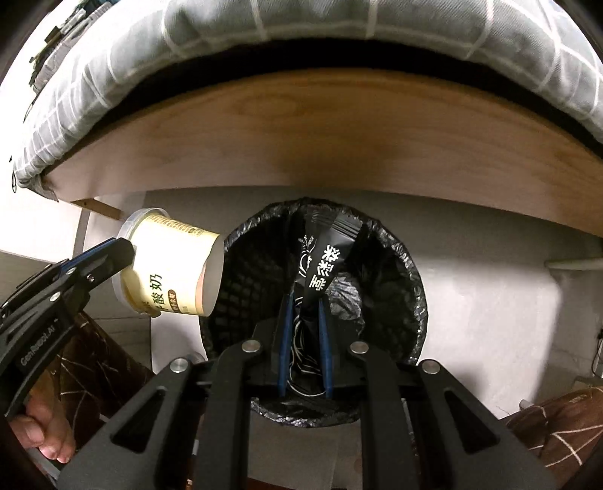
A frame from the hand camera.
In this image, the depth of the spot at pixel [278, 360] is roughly 7.5 cm.
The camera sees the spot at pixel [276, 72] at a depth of 12.1 cm.
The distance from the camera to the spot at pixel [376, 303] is 34.5 cm.
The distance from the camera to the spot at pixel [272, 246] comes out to 33.7 cm.
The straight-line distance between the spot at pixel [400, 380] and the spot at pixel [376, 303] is 29.3 cm.
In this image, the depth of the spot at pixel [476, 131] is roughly 12.4 cm.
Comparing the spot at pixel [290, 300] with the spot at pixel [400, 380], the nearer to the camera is the spot at pixel [400, 380].
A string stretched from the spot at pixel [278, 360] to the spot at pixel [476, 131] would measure 19.2 cm.
